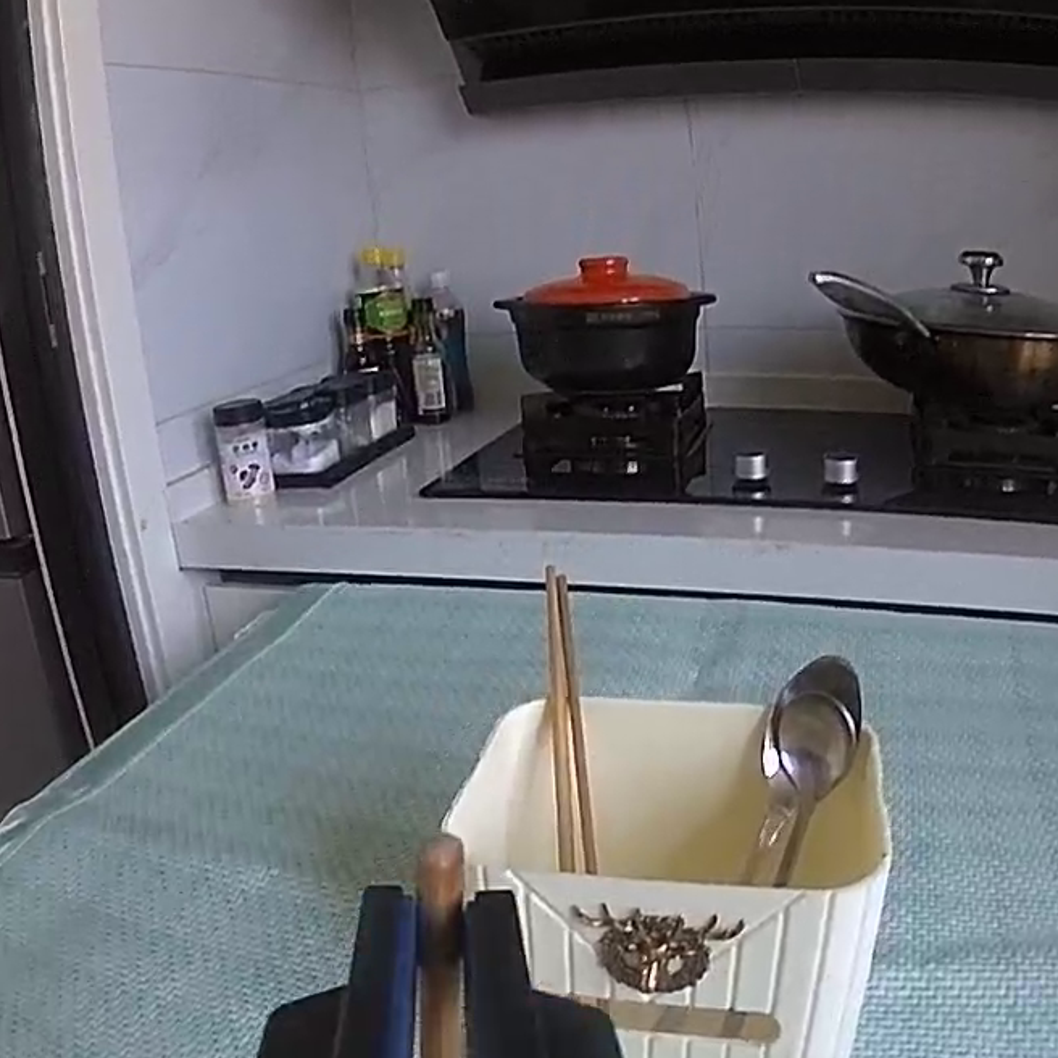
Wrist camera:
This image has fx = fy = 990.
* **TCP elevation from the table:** 25 centimeters
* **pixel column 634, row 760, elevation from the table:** 10 centimeters
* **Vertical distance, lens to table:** 33 centimeters
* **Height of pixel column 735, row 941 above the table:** 10 centimeters
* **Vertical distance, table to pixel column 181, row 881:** 0 centimeters
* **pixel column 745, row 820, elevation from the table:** 8 centimeters
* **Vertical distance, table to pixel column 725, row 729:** 11 centimeters
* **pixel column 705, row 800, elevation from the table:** 8 centimeters
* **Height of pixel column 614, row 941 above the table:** 10 centimeters
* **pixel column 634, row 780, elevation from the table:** 9 centimeters
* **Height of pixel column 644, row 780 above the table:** 9 centimeters
